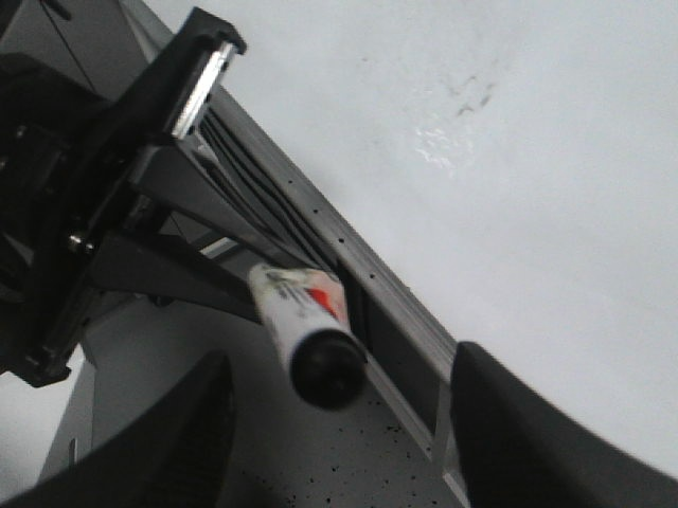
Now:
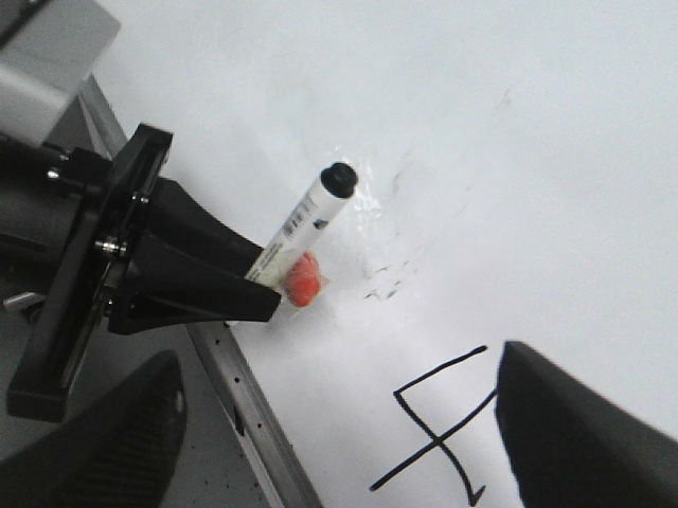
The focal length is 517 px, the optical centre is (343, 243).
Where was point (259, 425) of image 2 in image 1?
[371, 276]
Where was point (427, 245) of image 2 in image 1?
[523, 31]
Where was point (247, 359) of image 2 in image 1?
[348, 219]
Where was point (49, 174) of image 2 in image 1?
moved
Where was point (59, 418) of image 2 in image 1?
on the gripper
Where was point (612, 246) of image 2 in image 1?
out of view
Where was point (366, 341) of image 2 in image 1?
[469, 158]
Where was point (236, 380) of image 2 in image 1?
[341, 240]
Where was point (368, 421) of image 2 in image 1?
[486, 238]
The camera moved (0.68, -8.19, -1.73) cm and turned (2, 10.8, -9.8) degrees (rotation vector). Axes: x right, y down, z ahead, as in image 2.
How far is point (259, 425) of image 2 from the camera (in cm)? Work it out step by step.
Same point in image 1: (371, 276)
Lens distortion: small
Corrected for the turn = (371, 276) rotated by (-2, -10.8, 9.8) degrees = (266, 290)
Shift in y = 290 - 425 = -135 px
Pixels from centre = 290 - 243 = 47 px
Depth = (focal length · move down - pixels from centre · move ahead) / shift = (517 · (-8.19) - 47 · (-1.73)) / (-135) = (-4234.23 - (-81.31)) / (-135) = -4152.92 / (-135) = 30.8 cm
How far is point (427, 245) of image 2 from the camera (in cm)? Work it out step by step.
Same point in image 1: (523, 31)
Lens distortion: small
Corrected for the turn = (523, 31) rotated by (-2, -10.8, 9.8) degrees = (448, 85)
Shift in y = 85 - 245 = -160 px
Pixels from centre = 85 - 243 = -158 px
Depth = (focal length · move down - pixels from centre · move ahead) / shift = (517 · (-8.19) - (-158) · (-1.73)) / (-160) = (-4234.23 - 273.34) / (-160) = -4507.57 / (-160) = 28.2 cm
